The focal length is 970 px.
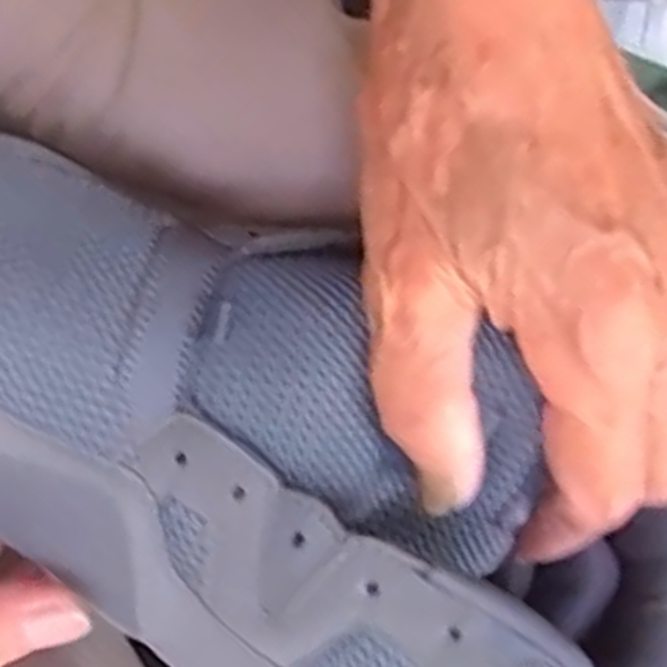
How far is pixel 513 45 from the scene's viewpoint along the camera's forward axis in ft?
0.668

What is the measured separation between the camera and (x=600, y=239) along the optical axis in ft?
0.686

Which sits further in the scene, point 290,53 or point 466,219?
point 290,53

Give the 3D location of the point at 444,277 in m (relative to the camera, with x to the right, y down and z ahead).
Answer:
(0.024, -0.012, 0.213)

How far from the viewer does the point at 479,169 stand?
0.677ft

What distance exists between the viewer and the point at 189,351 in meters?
0.223

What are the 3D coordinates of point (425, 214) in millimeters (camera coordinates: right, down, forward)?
(19, -26, 210)

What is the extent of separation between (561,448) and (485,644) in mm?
48

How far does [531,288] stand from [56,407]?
0.108 metres

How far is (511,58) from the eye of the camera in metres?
0.205

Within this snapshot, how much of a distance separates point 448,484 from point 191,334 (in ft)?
0.229

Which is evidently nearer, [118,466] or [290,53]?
[118,466]

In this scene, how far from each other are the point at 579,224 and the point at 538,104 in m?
0.026

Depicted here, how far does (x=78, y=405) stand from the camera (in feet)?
0.712

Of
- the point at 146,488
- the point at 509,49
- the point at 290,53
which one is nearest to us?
the point at 509,49

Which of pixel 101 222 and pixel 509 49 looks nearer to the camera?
pixel 509 49

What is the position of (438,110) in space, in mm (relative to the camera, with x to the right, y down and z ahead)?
(22, -47, 207)

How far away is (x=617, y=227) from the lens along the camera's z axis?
0.210 metres

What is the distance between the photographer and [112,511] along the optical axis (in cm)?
22.7

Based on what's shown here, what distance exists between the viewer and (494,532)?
24.9 cm

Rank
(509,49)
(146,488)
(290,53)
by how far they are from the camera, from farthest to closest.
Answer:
1. (290,53)
2. (146,488)
3. (509,49)

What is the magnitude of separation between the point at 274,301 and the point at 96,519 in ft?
0.222

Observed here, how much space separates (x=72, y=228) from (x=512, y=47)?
0.105 meters
